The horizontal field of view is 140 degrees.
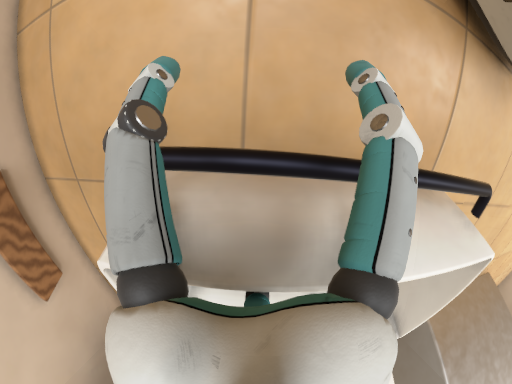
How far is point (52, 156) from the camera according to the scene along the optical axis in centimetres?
29.7

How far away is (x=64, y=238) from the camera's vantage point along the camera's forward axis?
39.8cm

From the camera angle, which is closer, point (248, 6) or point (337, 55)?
point (248, 6)

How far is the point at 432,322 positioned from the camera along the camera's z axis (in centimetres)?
51.6

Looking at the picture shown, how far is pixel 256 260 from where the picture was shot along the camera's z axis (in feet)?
0.482

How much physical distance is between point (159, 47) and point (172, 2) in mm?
66

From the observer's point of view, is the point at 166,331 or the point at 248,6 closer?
the point at 166,331

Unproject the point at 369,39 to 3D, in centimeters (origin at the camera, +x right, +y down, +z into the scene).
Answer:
(15.0, -20.2, 19.6)

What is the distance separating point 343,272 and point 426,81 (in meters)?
0.352

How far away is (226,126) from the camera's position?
27.8cm

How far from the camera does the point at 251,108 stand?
0.263m

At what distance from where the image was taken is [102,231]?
0.418m

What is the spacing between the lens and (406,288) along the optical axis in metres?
0.318

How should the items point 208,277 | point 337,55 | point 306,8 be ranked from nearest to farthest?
point 208,277, point 306,8, point 337,55

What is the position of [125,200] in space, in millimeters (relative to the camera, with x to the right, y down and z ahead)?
(-31, 2, 43)

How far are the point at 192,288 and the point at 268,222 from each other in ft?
1.015

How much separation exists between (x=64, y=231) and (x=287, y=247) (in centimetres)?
61.0

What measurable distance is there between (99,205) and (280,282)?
43.2 centimetres

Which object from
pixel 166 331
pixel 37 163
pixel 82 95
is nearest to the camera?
pixel 166 331

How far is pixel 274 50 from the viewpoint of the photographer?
0.218 metres

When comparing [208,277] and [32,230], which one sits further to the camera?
[32,230]

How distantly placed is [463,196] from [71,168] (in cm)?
90.1

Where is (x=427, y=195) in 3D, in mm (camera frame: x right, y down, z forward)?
(255, 5, 238)
